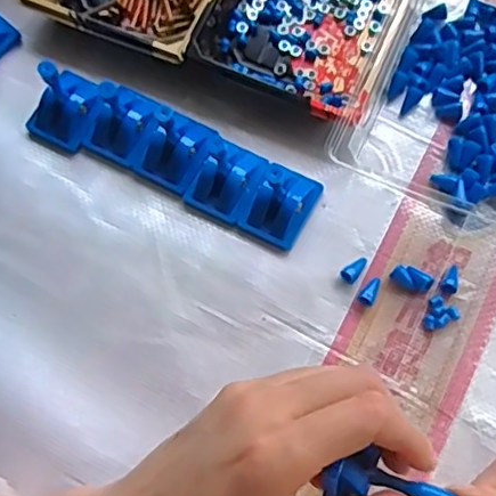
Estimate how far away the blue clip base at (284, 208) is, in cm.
36.7
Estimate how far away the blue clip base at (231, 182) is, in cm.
37.1
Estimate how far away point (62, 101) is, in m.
0.35
